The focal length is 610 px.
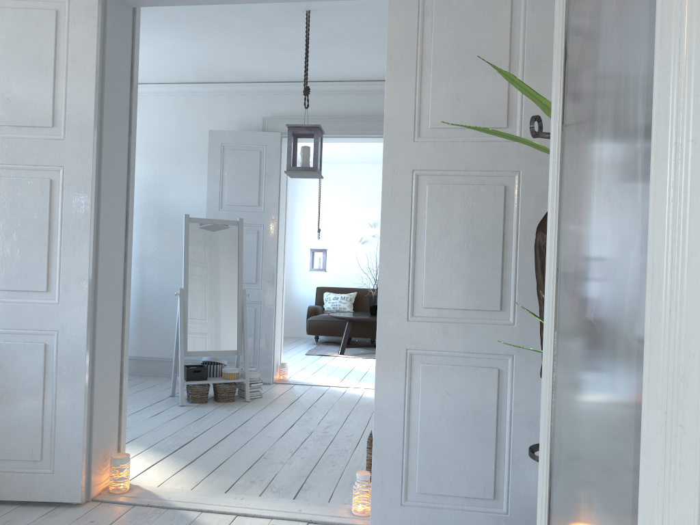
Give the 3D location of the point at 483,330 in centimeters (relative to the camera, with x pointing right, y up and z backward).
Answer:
(53, -22, -238)

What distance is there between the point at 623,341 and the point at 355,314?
5.82 meters

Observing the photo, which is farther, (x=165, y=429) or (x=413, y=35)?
(x=165, y=429)

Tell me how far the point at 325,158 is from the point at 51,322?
7009mm

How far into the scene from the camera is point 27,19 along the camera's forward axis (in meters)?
2.64

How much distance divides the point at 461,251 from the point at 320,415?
8.18ft

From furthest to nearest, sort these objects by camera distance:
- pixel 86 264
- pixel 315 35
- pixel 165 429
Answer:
pixel 315 35 → pixel 165 429 → pixel 86 264

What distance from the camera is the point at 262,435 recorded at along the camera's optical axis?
3.92 metres

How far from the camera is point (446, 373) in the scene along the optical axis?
240 centimetres

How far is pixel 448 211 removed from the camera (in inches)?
94.6

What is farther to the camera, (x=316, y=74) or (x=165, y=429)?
(x=316, y=74)

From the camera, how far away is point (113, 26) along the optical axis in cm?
277

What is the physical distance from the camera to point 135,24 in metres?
2.98

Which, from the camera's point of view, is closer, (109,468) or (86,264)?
(86,264)

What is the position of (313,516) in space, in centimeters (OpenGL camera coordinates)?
(-16, -105, -262)

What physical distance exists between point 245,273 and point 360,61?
2138 millimetres

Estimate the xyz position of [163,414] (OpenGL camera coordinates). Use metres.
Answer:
(-1.35, -1.02, -4.38)

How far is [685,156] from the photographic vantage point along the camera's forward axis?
38 centimetres

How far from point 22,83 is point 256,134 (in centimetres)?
307

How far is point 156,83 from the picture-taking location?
19.0 feet

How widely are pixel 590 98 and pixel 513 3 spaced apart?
0.59 metres

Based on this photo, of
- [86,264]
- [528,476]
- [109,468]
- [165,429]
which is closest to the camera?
[528,476]

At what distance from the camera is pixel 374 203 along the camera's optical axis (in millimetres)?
9584
